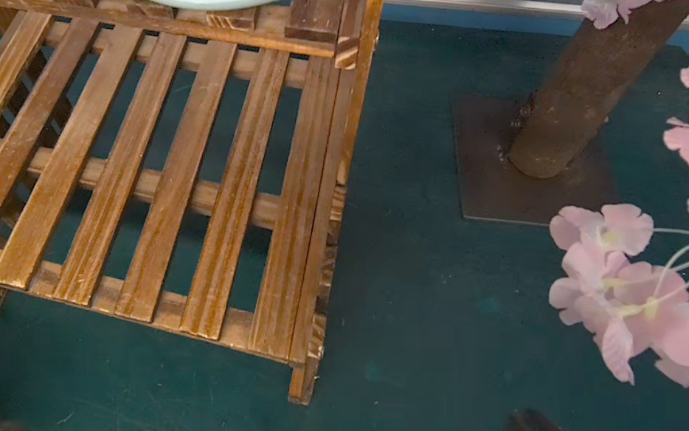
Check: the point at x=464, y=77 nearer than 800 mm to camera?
yes
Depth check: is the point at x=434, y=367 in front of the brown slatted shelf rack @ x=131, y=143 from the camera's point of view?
no
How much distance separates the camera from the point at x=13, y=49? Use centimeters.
~35.2 cm
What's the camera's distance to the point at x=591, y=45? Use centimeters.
~39.8 cm
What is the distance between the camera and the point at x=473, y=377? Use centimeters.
~44.5 cm
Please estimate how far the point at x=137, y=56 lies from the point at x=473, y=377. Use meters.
~0.367 m
